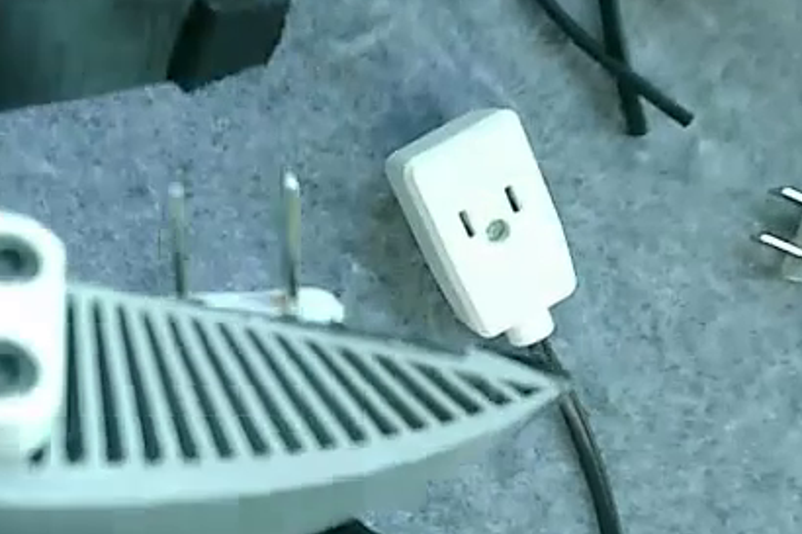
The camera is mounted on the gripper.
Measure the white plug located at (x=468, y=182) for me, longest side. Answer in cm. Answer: 5.6 cm
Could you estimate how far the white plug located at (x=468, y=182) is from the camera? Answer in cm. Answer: 19.7 cm
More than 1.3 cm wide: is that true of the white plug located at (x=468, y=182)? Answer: Yes
